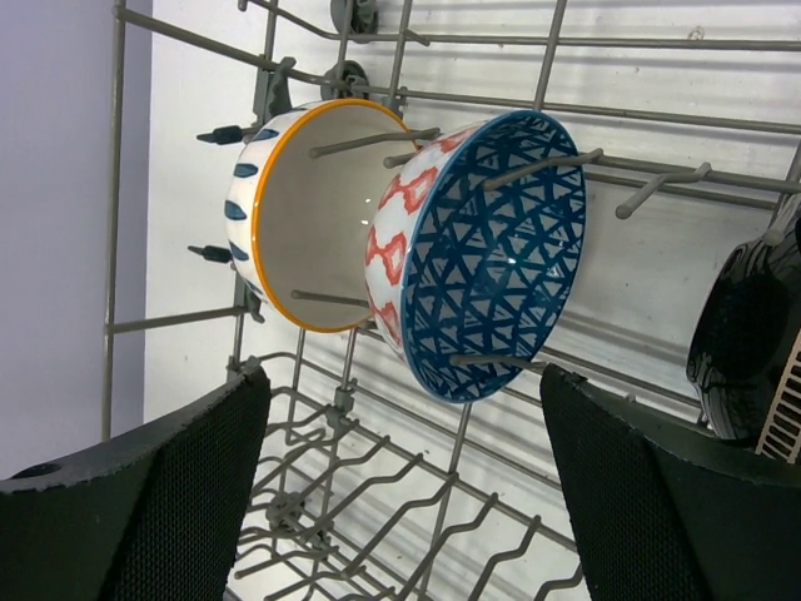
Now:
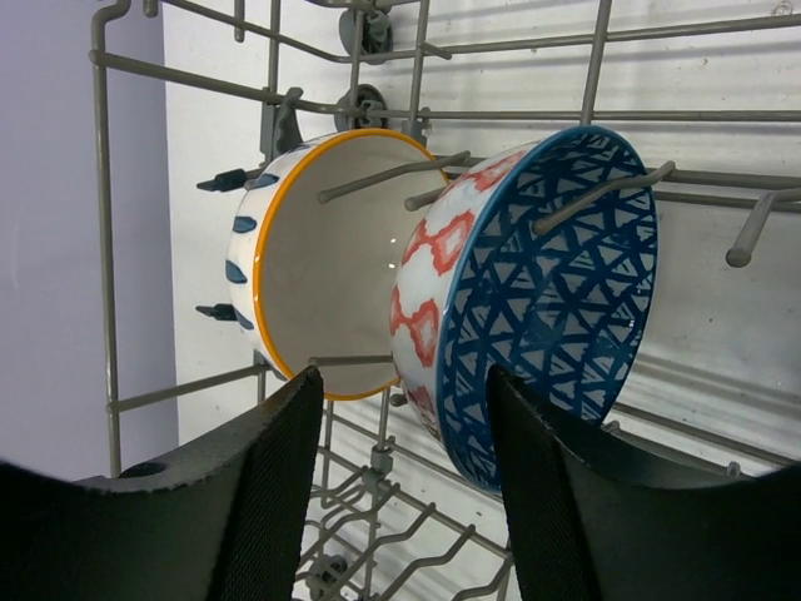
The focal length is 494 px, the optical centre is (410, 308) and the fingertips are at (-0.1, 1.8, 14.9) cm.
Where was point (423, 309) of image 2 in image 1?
[394, 241]
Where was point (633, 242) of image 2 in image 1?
[567, 212]
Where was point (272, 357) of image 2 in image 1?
[263, 286]
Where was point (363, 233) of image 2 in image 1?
[344, 191]
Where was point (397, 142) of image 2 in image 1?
[378, 113]
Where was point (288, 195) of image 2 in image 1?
[285, 149]
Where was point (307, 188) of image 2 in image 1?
[301, 144]
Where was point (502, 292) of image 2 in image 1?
[458, 248]
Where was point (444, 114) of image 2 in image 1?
[420, 94]
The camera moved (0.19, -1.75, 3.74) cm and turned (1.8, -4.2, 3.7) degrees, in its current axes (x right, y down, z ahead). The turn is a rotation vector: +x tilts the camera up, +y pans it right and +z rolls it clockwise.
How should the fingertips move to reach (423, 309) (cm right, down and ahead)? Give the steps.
In image 1: (394, 241)
Lens distortion: small
Without the rotation = (394, 241) rotated by (-1.8, 4.2, -3.7) degrees = (426, 257)
Disparity in y = 257 - 309 = -52 px
Pixels from centre = 257 - 308 = -51 px
Depth = (focal length · move down - pixels from centre · move ahead) / disparity = (494 · (-1.75) - (-51) · 3.74) / (-52) = (-864.5 - (-190.74)) / (-52) = -673.76 / (-52) = 13.0 cm
Right of the camera = (x - centre x) · depth / focal length = (423 - 410) · 13.0 / 494 = 0.3 cm
Down from the camera = (y - centre y) · depth / focal length = (309 - 308) · 13.0 / 494 = 0.0 cm
Offset = (right, down, depth) - fingertips = (0.3, 0.0, 13.0) - (-0.1, 1.8, 14.9) = (0.4, -1.8, -1.9) cm
Would closing now pinch that exact spot? no
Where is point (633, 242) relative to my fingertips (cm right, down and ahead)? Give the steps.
In image 1: (567, 212)
Lens distortion: small
Without the rotation = (567, 212) rotated by (-1.8, 4.2, -3.7) degrees = (601, 214)
Disparity in x = 601 - 633 = -32 px
Pixels from centre = 601 - 410 = 191 px
Depth = (focal length · move right - pixels from centre · move ahead) / disparity = (494 · 0.19 - 191 · 3.74) / (-32) = (93.86 - 714.34) / (-32) = -620.48 / (-32) = 19.4 cm
Right of the camera = (x - centre x) · depth / focal length = (633 - 410) · 19.4 / 494 = 8.8 cm
Down from the camera = (y - centre y) · depth / focal length = (242 - 308) · 19.4 / 494 = -2.6 cm
Offset = (right, down, depth) - fingertips = (8.8, -2.6, 19.4) - (-0.1, 1.8, 14.9) = (8.9, -4.4, 4.5) cm
Would closing now pinch that exact spot? no
